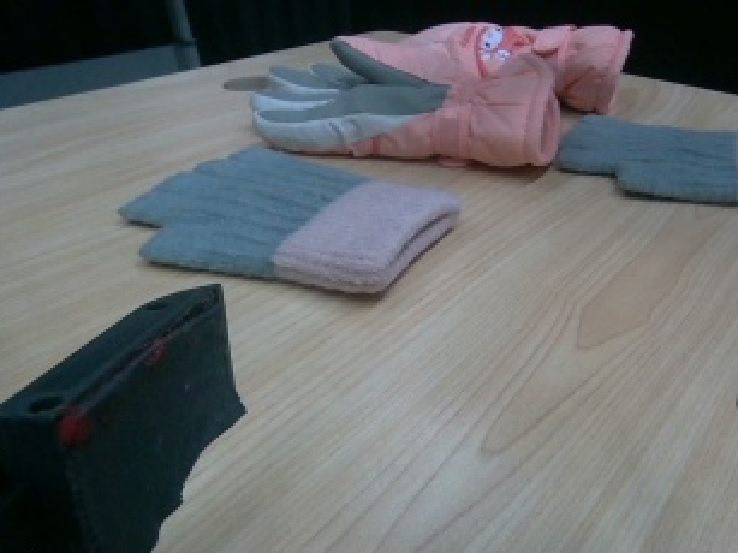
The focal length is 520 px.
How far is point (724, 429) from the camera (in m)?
0.161
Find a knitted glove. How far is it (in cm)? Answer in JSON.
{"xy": [371, 114], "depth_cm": 30.9}
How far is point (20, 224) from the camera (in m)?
0.260
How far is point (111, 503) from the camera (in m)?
0.062
